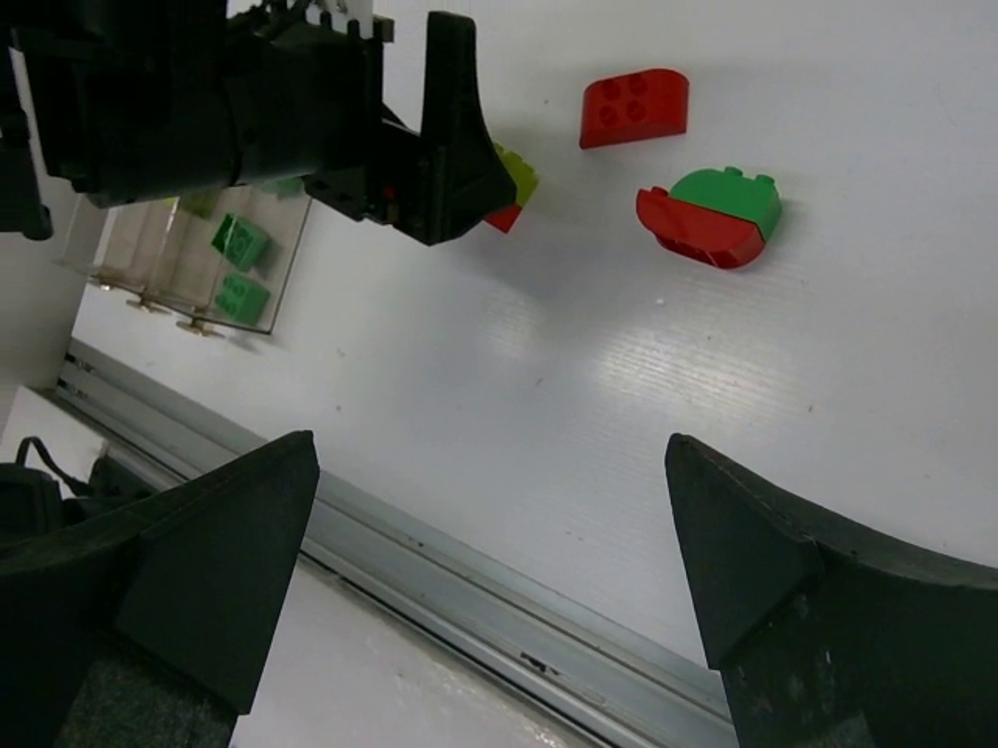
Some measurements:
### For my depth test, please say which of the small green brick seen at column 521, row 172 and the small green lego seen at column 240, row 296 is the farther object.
small green lego

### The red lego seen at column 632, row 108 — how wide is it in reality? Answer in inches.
1.4

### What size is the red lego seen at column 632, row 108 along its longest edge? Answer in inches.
2.3

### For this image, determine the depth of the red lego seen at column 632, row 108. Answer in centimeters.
33.9

